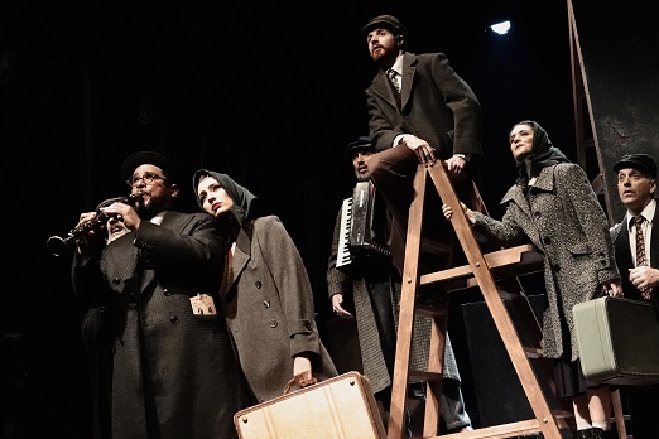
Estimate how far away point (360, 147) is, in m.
6.625
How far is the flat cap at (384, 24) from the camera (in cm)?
590.0
